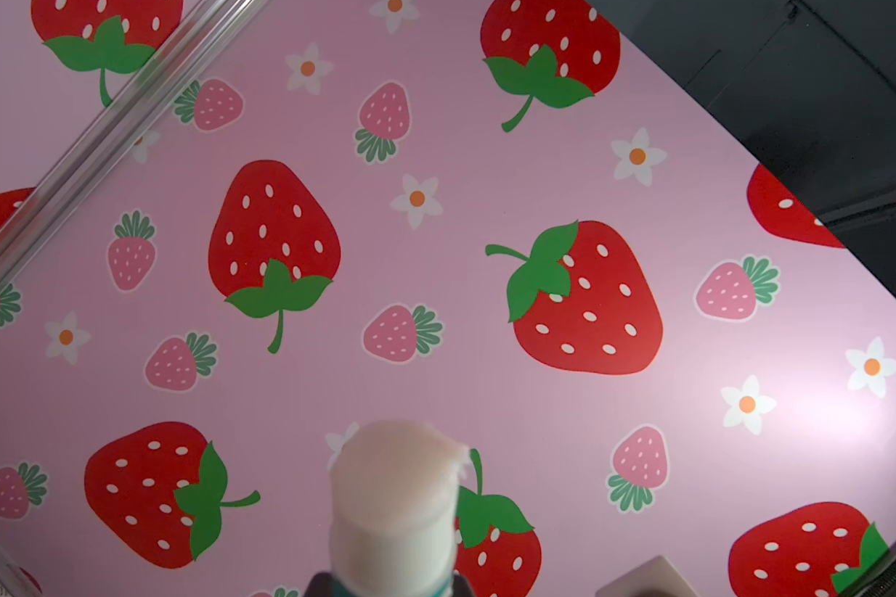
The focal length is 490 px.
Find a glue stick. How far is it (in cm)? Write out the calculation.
Location: (374, 559)
Opposite edges: (333, 572), (452, 585)
Size in the image = sqrt((452 - 333)^2 + (585 - 572)^2) = 120 px
Actual size ≈ 1.8 cm
Distance from the camera = focal length * actual size / size in the image = 490 * 1.8 / 120 = 7.3 cm
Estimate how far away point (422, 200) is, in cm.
59.3
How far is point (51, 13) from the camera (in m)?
0.49
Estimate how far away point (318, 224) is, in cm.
60.2
